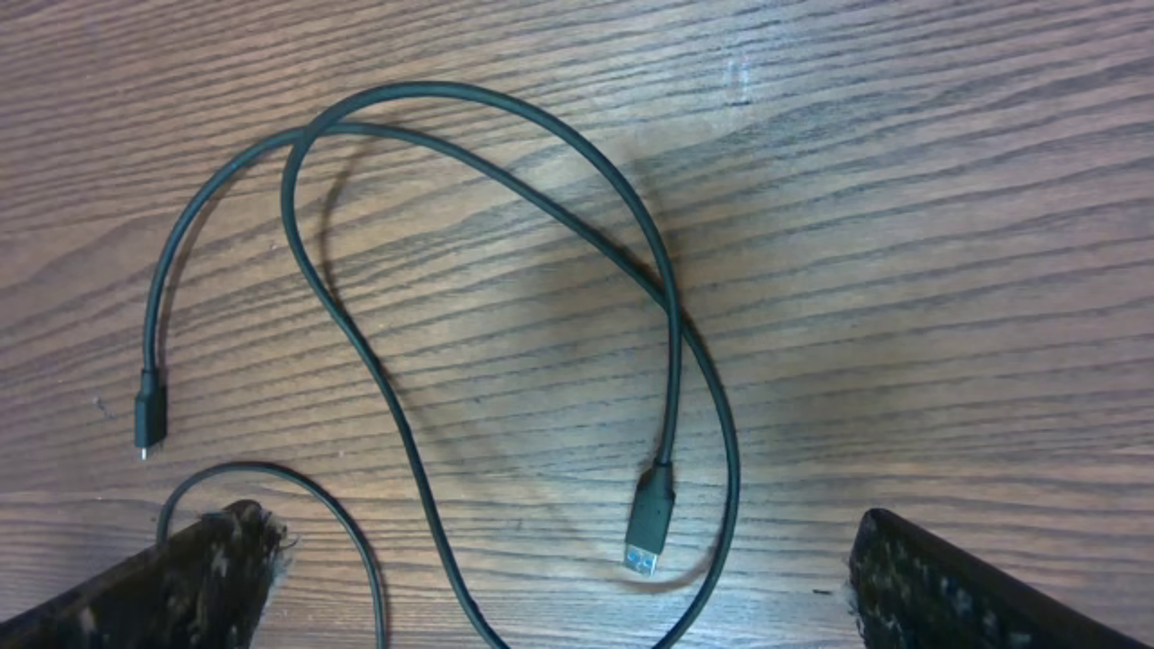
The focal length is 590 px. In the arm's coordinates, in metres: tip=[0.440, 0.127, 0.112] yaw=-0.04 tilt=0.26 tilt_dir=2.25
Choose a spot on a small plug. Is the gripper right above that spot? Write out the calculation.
Small plug: at (655, 496)
Going straight down, the gripper lands at: (630, 345)
Gap right in the image: about 0.011 m
Gap up in the image: about -0.056 m
Image right, in the arm's axes = (cos(yaw), sin(yaw)) = (cos(-0.04), sin(-0.04)) = (0.999, -0.040)
Image up, in the arm's axes = (-sin(yaw), cos(yaw)) = (0.040, 0.999)
Move = gap right * image right + gap up * image up = 0.011 * (0.999, -0.040) + (-0.056) * (0.040, 0.999) = (0.009, -0.056) m
Goal = tip + move = (0.440, 0.127) + (0.009, -0.056) = (0.449, 0.071) m
Length of the move = sqrt(0.009^2 + (-0.056)^2) = 0.057 m
Lined up (within 0.02 m)? 0.057 >= 0.02, so no
